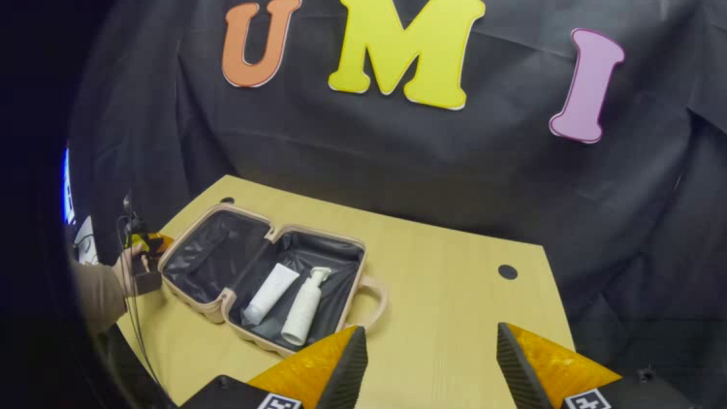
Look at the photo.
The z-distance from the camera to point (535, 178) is 74 centimeters.
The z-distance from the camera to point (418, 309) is 62 centimeters.
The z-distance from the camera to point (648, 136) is 57 centimeters.
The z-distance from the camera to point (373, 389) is 45 centimeters.
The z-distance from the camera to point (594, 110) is 59 centimeters.
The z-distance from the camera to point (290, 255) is 70 centimeters.
